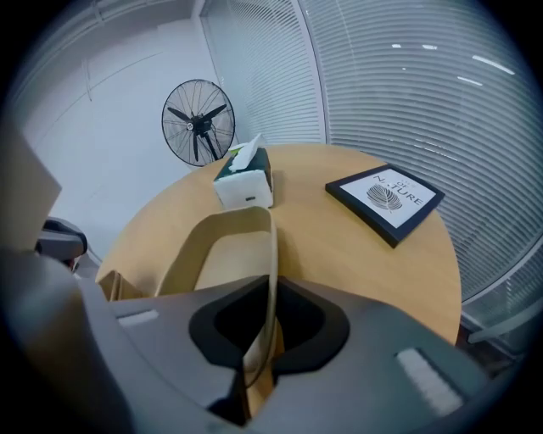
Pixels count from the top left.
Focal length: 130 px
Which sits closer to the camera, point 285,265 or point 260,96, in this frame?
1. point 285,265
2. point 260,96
1.

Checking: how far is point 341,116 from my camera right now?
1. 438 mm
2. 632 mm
1.

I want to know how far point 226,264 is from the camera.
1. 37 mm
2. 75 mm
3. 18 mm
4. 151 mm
4.

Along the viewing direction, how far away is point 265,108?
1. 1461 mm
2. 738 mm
2.

